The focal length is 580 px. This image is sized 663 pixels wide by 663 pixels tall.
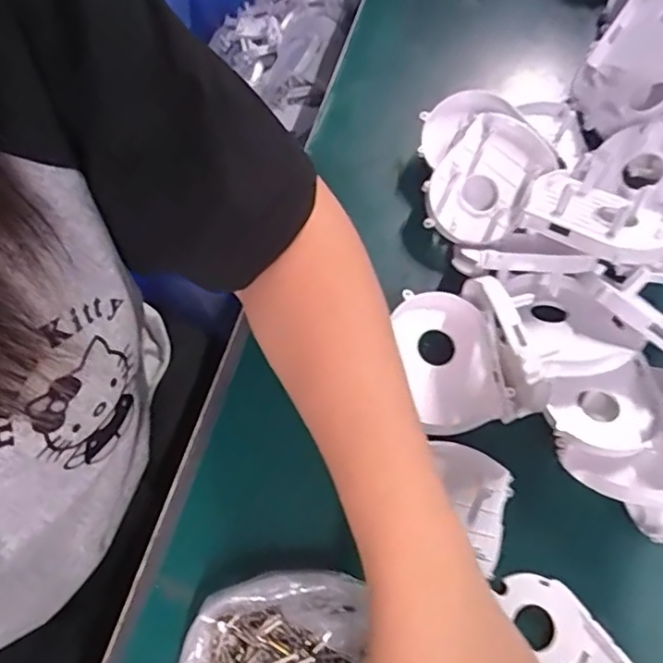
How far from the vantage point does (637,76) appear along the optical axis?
1.285 ft

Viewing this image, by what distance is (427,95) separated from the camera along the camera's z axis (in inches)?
17.07

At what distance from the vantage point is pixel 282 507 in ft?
1.079

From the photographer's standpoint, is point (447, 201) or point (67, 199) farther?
point (447, 201)

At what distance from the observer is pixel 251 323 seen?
330 mm

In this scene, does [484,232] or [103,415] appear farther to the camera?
[484,232]

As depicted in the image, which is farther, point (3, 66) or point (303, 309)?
point (303, 309)

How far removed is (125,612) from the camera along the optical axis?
12.34 inches

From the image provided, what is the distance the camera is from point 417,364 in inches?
13.88

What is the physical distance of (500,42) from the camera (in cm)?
47.6

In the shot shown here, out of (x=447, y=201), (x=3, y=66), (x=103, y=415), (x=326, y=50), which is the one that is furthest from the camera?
(x=326, y=50)

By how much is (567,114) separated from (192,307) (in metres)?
0.366

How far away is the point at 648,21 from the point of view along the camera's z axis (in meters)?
0.392

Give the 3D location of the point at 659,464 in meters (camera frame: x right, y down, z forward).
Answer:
(0.173, 0.071, 0.314)

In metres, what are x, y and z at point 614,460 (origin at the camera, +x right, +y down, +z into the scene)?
(0.154, 0.071, 0.323)

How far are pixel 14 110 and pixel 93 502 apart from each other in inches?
9.22

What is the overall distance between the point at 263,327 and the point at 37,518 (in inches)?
6.02

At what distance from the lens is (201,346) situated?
571 millimetres

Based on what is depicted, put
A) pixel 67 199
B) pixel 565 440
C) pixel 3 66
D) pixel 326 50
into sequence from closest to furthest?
pixel 3 66 → pixel 67 199 → pixel 565 440 → pixel 326 50

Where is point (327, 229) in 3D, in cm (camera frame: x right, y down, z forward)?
(-0.3, -5.5, 31.7)

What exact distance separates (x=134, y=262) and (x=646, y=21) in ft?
1.178

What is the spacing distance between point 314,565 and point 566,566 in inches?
6.37

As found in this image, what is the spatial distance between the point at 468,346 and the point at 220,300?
31.3 cm
